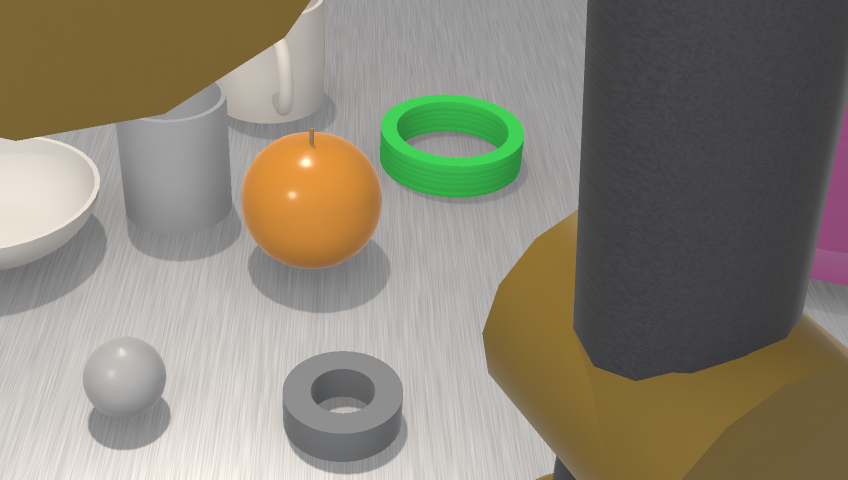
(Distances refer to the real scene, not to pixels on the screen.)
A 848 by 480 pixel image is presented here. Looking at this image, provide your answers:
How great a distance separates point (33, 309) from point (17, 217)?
8.9 centimetres

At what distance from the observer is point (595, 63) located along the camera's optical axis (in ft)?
1.024

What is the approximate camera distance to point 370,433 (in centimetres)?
54.5

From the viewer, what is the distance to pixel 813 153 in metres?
0.308

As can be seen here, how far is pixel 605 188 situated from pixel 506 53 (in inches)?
24.30

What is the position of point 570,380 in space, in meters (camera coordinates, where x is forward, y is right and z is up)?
(0.377, 0.048, -0.046)

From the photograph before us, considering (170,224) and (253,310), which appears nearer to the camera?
(253,310)

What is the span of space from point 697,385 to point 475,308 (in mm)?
314

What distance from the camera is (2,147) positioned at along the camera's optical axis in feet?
2.340

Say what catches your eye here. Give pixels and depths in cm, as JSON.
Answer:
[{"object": "ball", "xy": [124, 377], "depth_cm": 54.3}]

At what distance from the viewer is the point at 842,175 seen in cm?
78.9

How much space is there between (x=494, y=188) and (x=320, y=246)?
0.529ft

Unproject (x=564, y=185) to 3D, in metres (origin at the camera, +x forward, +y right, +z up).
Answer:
(0.767, 0.094, 0.037)

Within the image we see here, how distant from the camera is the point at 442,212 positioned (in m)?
0.733

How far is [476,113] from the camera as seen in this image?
0.805 meters

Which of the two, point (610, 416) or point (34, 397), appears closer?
point (610, 416)

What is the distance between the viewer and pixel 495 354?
41.5 cm

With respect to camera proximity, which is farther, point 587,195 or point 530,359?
point 530,359
